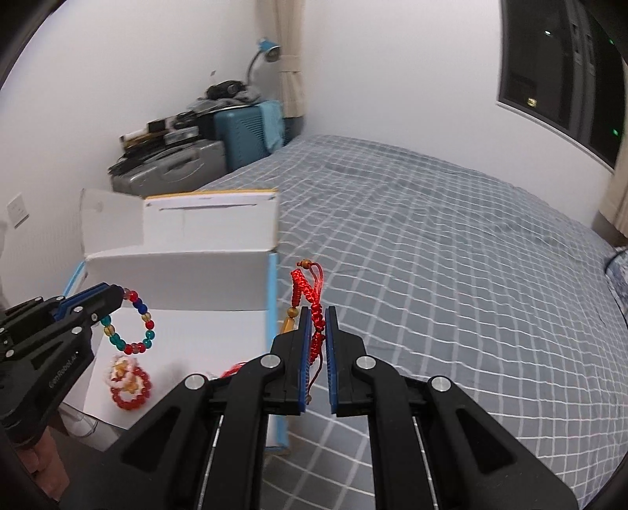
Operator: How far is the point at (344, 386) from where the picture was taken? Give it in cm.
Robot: Relative to the camera, the point at (344, 386) sits at a depth of 7.1 centimeters.
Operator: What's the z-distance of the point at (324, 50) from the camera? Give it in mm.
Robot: The point at (324, 50) appears at a camera distance of 895 millimeters.
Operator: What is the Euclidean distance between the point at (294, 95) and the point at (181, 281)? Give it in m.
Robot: The segment joining the point at (294, 95) and the point at (181, 281) has a length of 1.075 meters.
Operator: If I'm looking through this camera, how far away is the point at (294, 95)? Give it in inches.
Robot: The point at (294, 95) lies at roughly 39.4 inches from the camera.
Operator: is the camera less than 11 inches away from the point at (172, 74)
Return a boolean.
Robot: False
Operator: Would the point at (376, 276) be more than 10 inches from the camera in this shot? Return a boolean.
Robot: True
